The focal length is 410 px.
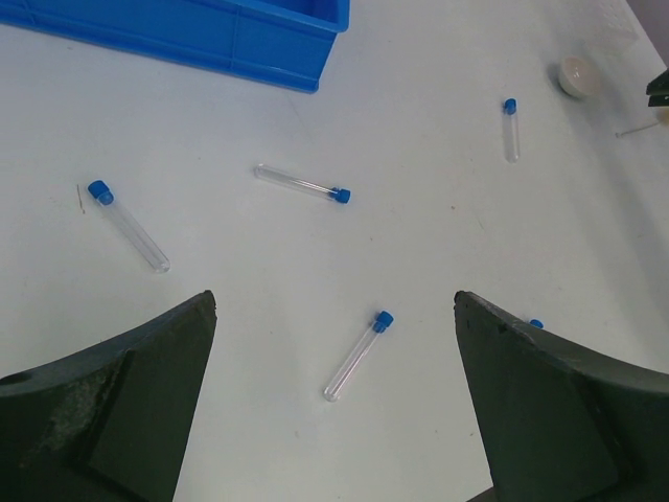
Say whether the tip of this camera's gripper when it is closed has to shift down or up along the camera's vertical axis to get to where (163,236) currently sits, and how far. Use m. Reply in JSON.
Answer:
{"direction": "up", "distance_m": 0.031}

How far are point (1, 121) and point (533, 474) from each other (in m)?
0.405

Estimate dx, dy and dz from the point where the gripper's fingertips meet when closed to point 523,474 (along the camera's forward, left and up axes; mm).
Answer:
(-54, -45, -34)

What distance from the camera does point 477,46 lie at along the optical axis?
526 millimetres

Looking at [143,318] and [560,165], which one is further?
[560,165]

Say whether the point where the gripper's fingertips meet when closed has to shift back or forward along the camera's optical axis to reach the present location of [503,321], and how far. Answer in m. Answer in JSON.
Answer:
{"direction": "back", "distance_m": 0.040}

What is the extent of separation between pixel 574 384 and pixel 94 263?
0.319 m

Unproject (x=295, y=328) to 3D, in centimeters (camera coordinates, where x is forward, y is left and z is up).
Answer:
(33.1, 3.5, -6.0)

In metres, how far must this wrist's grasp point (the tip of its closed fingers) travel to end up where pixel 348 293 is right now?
0.208

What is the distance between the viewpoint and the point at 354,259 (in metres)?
0.369

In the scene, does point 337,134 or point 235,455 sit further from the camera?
point 337,134

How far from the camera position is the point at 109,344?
9.7 centimetres

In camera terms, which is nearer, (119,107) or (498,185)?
(119,107)

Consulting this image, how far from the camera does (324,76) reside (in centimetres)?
42.9

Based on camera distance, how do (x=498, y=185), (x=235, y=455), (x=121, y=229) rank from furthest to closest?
(x=498, y=185), (x=121, y=229), (x=235, y=455)

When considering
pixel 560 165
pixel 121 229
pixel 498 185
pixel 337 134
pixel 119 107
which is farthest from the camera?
pixel 560 165

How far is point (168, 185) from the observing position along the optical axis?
0.337 m

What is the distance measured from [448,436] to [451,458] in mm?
17

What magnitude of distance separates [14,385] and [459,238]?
1.277ft

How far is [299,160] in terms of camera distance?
385 mm

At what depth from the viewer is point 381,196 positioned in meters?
0.401

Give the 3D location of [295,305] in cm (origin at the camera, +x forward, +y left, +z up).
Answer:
(33.8, 3.5, -4.3)

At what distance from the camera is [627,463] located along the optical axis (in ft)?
0.207

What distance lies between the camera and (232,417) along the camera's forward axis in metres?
0.296

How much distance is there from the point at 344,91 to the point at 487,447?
388 millimetres

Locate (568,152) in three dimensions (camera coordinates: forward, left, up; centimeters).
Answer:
(51.4, -29.2, 12.9)

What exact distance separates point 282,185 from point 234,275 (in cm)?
9.5
